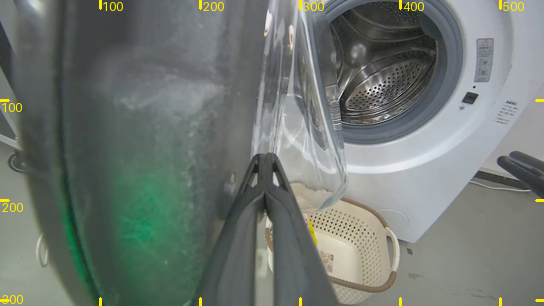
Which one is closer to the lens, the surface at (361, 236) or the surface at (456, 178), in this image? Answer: the surface at (456, 178)
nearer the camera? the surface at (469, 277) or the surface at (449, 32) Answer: the surface at (449, 32)
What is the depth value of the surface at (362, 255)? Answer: 58.1 cm
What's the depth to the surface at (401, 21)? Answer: 59.9 cm
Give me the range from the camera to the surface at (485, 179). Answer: 95.1 cm
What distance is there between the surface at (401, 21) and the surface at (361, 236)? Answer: 65.3 cm
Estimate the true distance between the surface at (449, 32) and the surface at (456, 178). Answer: 32.9 cm
